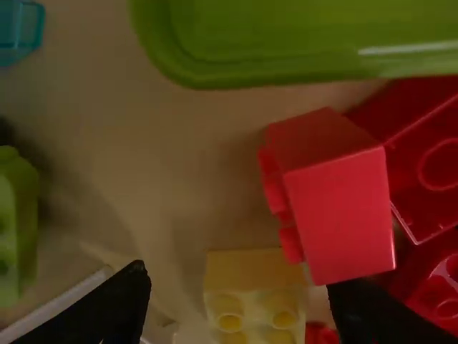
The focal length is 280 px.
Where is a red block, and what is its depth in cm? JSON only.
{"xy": [323, 168], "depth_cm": 5.3}
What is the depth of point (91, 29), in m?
0.072
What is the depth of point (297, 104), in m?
0.080
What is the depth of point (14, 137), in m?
0.085
